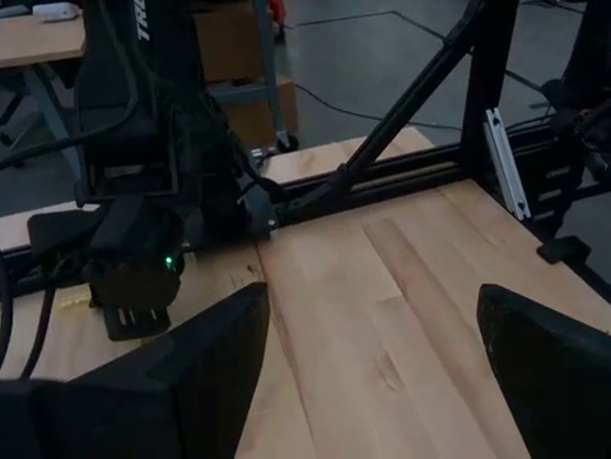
(1) What's the z-distance of pixel (71, 23) from the camera?
[A] 292 cm
[B] 460 cm
[C] 186 cm
Solution: [C] 186 cm
(2) What's the distance to pixel (36, 120) from the camera position?
[A] 133 cm
[B] 91 cm
[C] 283 cm
[D] 194 cm
Solution: [C] 283 cm
(3) What depth would a depth sensor at the camera report for pixel (89, 189)?
[A] 33 cm
[B] 13 cm
[C] 21 cm
Solution: [A] 33 cm
(4) Now determine: pixel (288, 233) or pixel (136, 223), which is farther from the camera?
[A] pixel (288, 233)
[B] pixel (136, 223)
Solution: [A] pixel (288, 233)
(5) How much distance separates the camera from pixel (129, 27)?
[A] 57 cm
[B] 31 cm
[C] 17 cm
Solution: [B] 31 cm
(6) I want to know how far pixel (532, 329) is from the camera.
[A] 27 cm
[B] 12 cm
[C] 18 cm
[D] 8 cm
Solution: [D] 8 cm
